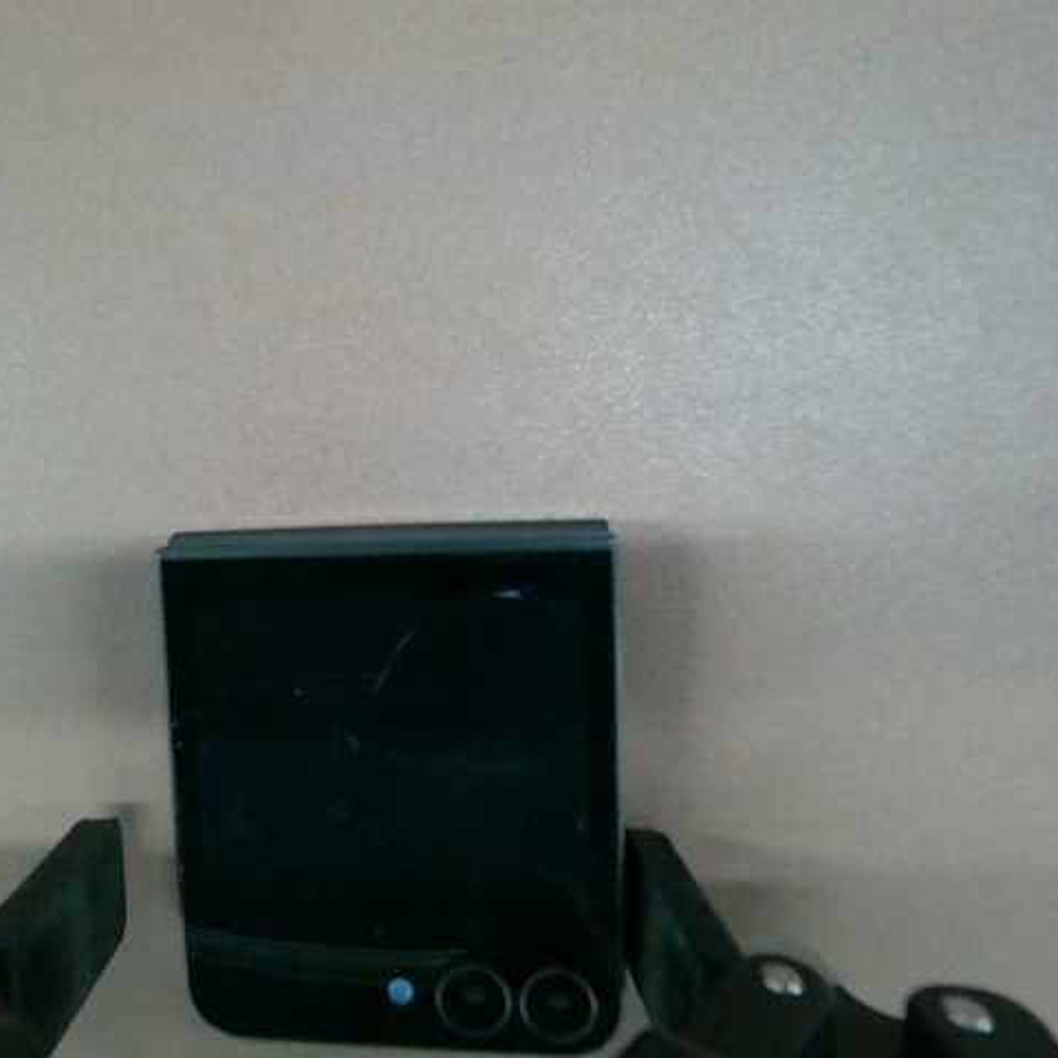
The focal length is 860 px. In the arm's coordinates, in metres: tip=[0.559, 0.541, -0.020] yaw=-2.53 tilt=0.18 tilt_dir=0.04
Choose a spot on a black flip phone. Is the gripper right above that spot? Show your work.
Black flip phone: at (391, 772)
Where the gripper would land: (381, 842)
Gap right in the image ~ 0.009 m
Gap up in the image ~ 0.023 m
Image right, in the arm's axes = (cos(yaw), sin(yaw)) = (cos(-2.53), sin(-2.53)) = (-0.819, -0.574)
Image up, in the arm's axes = (-sin(yaw), cos(yaw)) = (0.574, -0.819)
Move = gap right * image right + gap up * image up = 0.009 * (-0.819, -0.574) + 0.023 * (0.574, -0.819) = (0.006, -0.024) m
Target = tip + move = (0.559, 0.541) + (0.006, -0.024) = (0.565, 0.517) m
Distance to move = sqrt(0.006**2 + (-0.024)**2) = 0.025 m
Lined up (within 0.02 m)? 0.025 >= 0.02, so no
